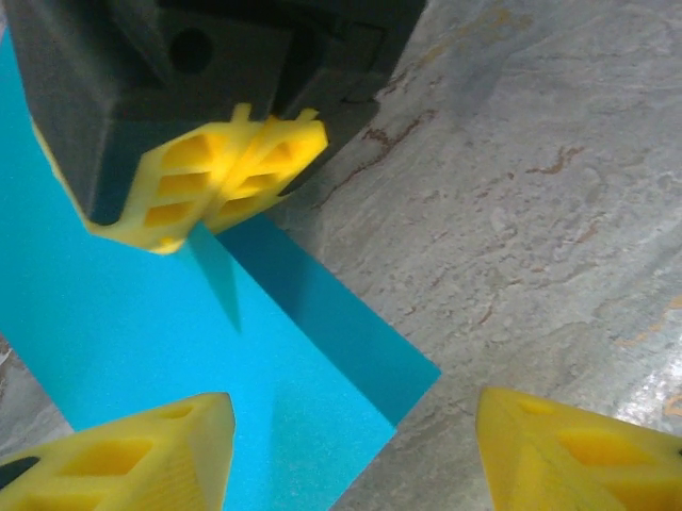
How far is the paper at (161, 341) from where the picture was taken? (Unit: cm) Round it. 12
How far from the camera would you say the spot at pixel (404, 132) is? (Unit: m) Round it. 0.13
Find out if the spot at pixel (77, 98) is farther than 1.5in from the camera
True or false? true
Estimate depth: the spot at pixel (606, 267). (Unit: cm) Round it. 11
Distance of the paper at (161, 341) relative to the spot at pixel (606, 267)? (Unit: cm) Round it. 13
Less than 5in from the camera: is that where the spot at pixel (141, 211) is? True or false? true
